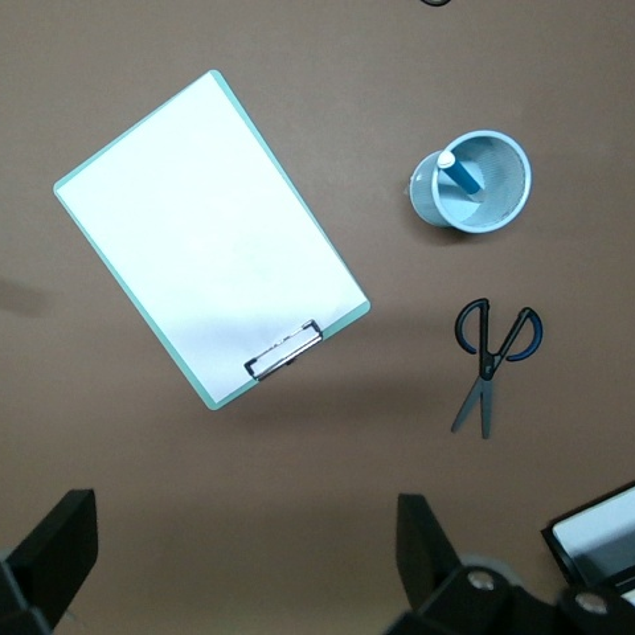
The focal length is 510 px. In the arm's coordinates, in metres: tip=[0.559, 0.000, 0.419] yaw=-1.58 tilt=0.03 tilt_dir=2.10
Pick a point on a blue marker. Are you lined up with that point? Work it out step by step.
Blue marker: at (447, 162)
Spot straight below the gripper: (280, 324)
Error right in the picture ~ 0.148 m
Error up in the picture ~ 0.157 m
Picture right, in the arm's axes = (cos(yaw), sin(yaw)) = (cos(-1.58), sin(-1.58)) = (-0.009, -1.000)
Picture up, in the arm's axes = (-sin(yaw), cos(yaw)) = (1.000, -0.009)
Move = error right * picture right + error up * picture up = 0.148 * (-0.009, -1.000) + 0.157 * (1.000, -0.009) = (0.156, -0.149) m
Goal = tip + move = (0.559, 0.000) + (0.156, -0.149) = (0.715, -0.149) m
Length of the move = sqrt(0.156**2 + (-0.149)**2) = 0.216 m
Lined up (within 0.02 m)? 0.216 >= 0.02, so no
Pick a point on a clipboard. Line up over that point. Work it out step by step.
Clipboard: at (189, 208)
Spot straight below the gripper: (280, 324)
Error right in the picture ~ -0.098 m
Error up in the picture ~ 0.130 m
Picture right, in the arm's axes = (cos(yaw), sin(yaw)) = (cos(-1.58), sin(-1.58)) = (-0.009, -1.000)
Picture up, in the arm's axes = (-sin(yaw), cos(yaw)) = (1.000, -0.009)
Move = error right * picture right + error up * picture up = -0.098 * (-0.009, -1.000) + 0.130 * (1.000, -0.009) = (0.131, 0.097) m
Goal = tip + move = (0.559, 0.000) + (0.131, 0.097) = (0.690, 0.097) m
Length of the move = sqrt(0.131**2 + 0.097**2) = 0.163 m
Already lined up (within 0.02 m)? 0.163 >= 0.02, so no
